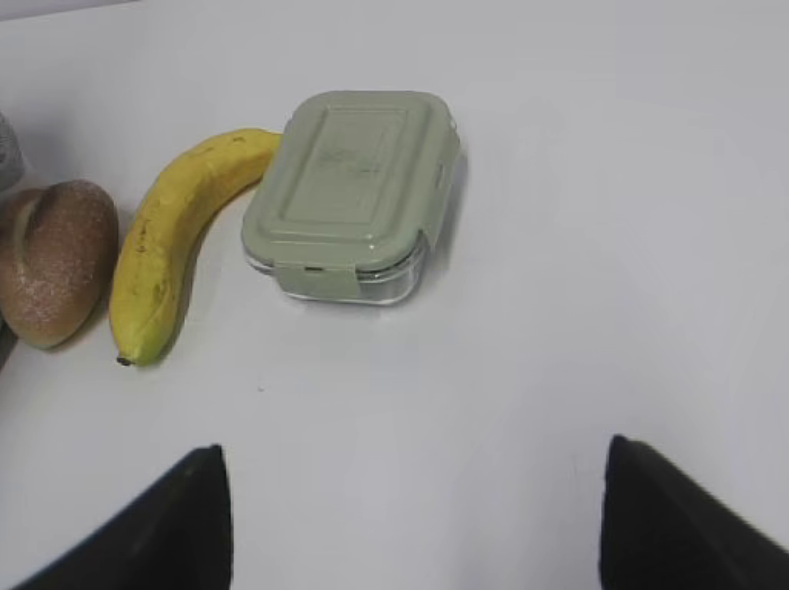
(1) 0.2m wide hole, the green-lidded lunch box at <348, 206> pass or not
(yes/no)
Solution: Yes
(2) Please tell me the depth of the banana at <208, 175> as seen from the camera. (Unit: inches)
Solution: 19.2in
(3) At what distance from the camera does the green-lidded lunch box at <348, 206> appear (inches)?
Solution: 16.1in
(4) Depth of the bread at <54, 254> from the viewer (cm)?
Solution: 43.2cm
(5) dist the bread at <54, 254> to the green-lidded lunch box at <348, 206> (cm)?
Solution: 17.2cm
